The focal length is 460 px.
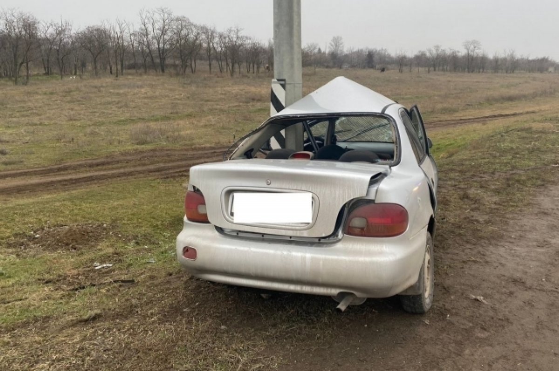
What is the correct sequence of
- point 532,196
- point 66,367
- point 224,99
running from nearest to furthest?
point 66,367 → point 532,196 → point 224,99

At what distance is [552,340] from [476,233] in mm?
2303

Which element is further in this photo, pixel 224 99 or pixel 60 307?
pixel 224 99

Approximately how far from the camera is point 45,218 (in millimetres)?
6387

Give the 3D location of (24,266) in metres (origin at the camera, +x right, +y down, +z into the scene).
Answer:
(-2.48, 0.79, 4.43)

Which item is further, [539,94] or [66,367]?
[539,94]

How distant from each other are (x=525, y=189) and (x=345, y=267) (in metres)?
5.62

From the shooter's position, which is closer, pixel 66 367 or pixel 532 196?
pixel 66 367

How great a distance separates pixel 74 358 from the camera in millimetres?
2654

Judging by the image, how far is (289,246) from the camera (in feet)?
8.86

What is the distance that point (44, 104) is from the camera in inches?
1056

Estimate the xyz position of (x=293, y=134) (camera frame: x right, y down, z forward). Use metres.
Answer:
(0.15, -0.55, 4.89)

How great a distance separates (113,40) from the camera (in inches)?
2566

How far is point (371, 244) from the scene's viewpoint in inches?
103

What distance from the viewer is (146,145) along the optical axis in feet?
51.0

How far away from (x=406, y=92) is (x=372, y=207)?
42211 millimetres

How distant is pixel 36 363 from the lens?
2607mm

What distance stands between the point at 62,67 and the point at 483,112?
4893cm

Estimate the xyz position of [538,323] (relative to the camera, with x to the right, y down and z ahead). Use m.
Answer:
(1.81, 0.96, 3.18)

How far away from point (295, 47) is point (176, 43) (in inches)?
2529

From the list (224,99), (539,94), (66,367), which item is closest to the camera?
(66,367)

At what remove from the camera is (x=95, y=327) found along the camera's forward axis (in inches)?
120

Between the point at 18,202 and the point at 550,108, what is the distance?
2768cm
